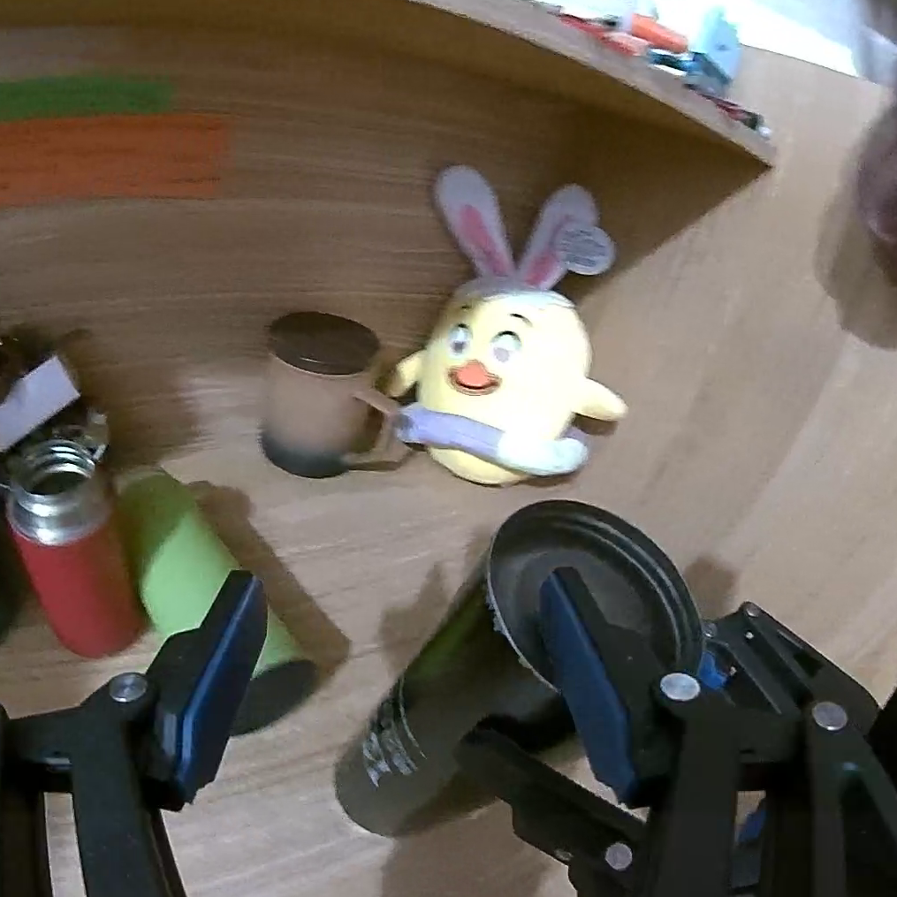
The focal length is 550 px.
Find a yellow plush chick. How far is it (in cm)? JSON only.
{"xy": [505, 360], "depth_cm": 42.7}
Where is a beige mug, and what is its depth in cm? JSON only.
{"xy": [319, 400], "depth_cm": 40.6}
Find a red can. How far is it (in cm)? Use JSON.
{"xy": [59, 499], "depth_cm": 21.2}
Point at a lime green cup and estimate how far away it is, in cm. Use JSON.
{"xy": [182, 564], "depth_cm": 28.0}
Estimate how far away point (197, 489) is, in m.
0.413
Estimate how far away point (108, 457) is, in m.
0.415
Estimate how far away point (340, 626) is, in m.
0.344
